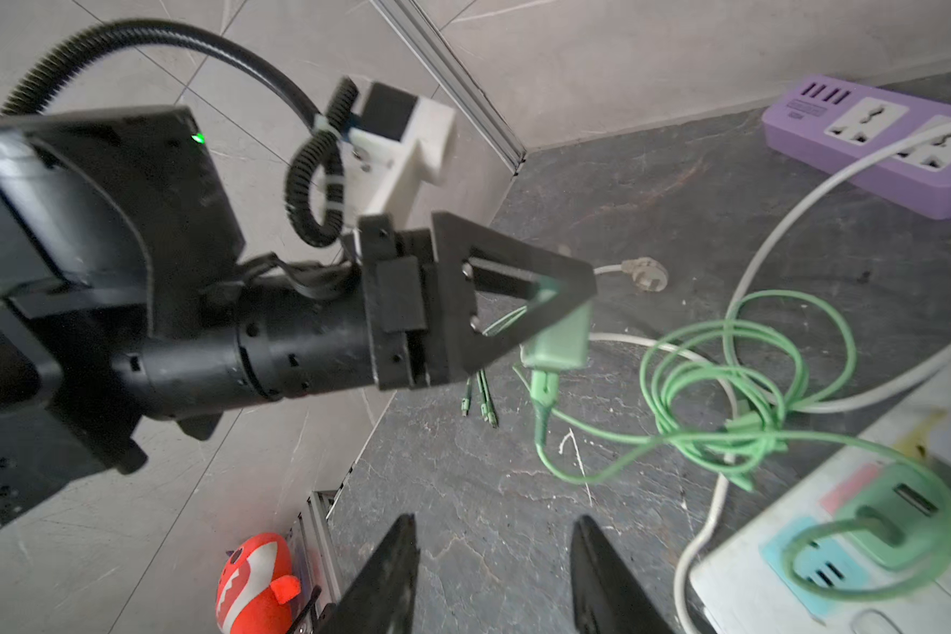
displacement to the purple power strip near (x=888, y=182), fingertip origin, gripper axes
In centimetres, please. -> Right 28.4 centimeters, up 5.5 centimeters and forward 20.8 centimeters.
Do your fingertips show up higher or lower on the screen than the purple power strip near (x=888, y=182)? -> Lower.
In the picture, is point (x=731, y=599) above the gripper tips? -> No.
